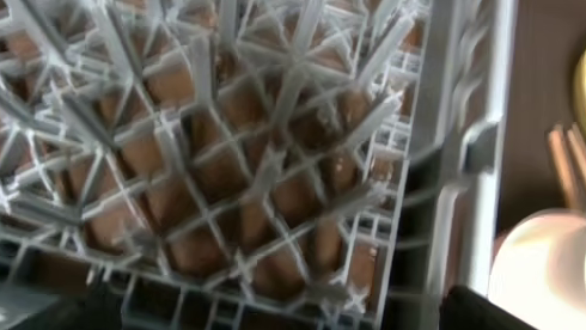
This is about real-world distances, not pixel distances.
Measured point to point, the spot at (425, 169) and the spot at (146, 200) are 19.1 cm apart.
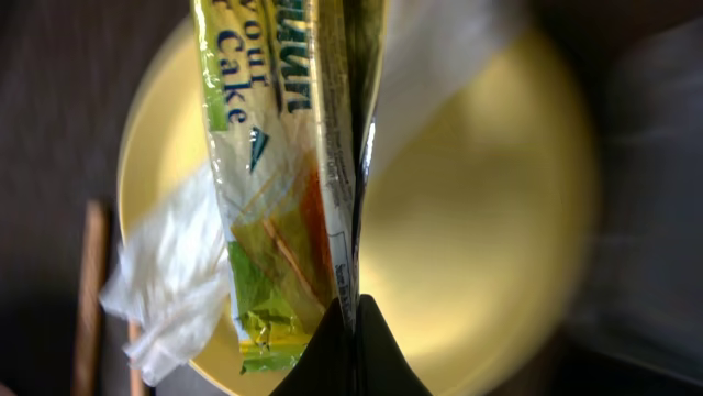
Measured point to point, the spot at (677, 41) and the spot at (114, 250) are 27.7 cm apart.
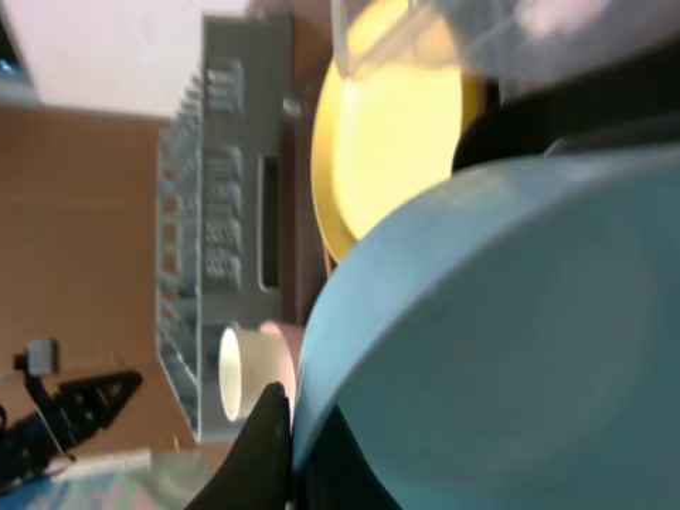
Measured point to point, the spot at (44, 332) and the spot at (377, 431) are 105.1 cm apart.
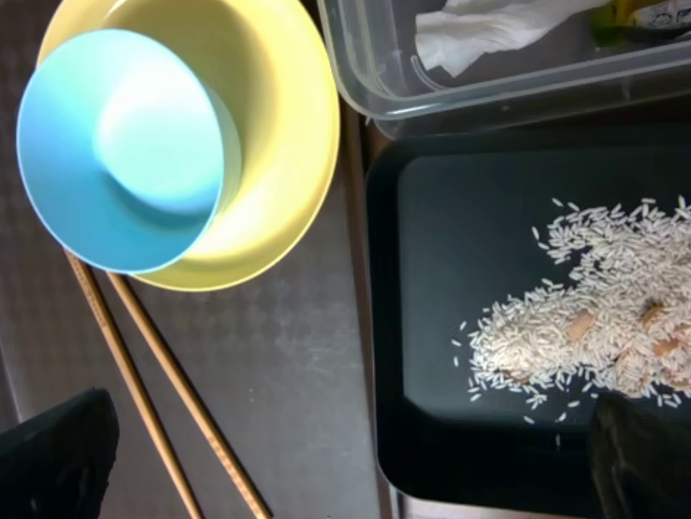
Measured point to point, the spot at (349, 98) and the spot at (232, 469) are 26.3 cm apart.
